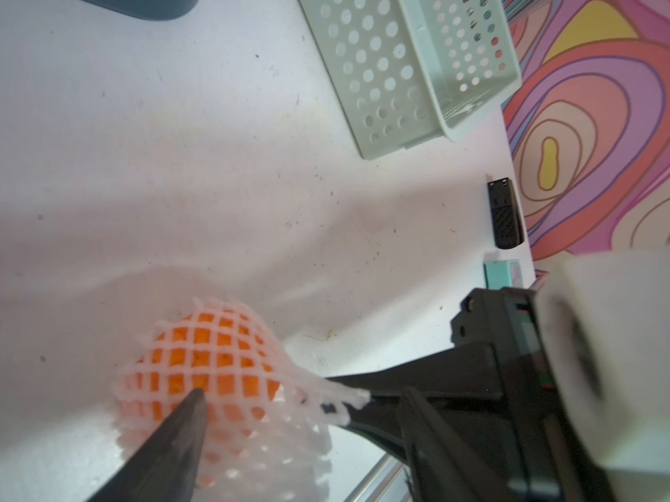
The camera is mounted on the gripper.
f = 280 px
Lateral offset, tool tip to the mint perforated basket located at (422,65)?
8.3 cm to the right.

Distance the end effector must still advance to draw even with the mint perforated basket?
Around 16.3 cm.

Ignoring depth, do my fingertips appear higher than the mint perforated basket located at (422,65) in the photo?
No.

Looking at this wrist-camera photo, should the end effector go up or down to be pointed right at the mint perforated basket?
Up.

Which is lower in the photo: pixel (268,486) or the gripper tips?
Pixel (268,486).

